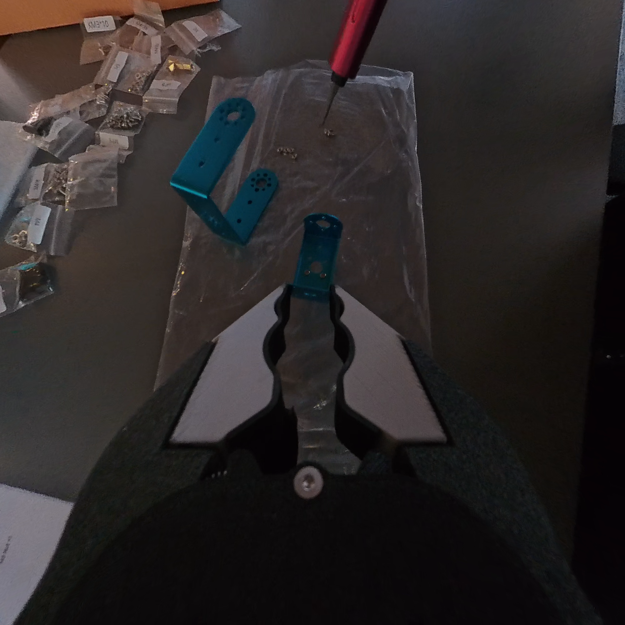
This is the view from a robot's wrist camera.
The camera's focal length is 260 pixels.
Seen from the camera, of the spot at pixel (x=591, y=395) and the spot at pixel (x=302, y=54) the further one is the spot at pixel (x=302, y=54).
Taking the spot at pixel (x=502, y=555) as the reference, the spot at pixel (x=624, y=424) is farther away by 9.3 centimetres.
From where the picture was taken, the spot at pixel (x=55, y=310) is about 19.6 centimetres away.
Behind the spot at pixel (x=193, y=398), at a greater camera distance, sits the spot at pixel (x=243, y=319), by 3.2 centimetres.
